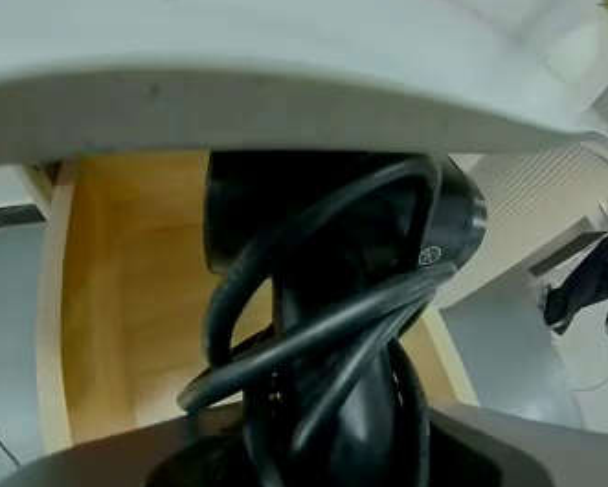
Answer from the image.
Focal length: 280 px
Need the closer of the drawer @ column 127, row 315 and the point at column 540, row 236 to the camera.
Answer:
The drawer @ column 127, row 315.
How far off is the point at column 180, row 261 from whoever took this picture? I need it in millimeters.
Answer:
252 mm.
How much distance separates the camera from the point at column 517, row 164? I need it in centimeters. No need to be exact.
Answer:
48 cm.
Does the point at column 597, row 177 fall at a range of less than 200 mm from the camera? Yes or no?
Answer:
No.
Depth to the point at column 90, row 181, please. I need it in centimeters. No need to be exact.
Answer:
19 cm.
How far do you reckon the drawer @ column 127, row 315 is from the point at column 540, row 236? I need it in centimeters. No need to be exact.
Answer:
79 cm.
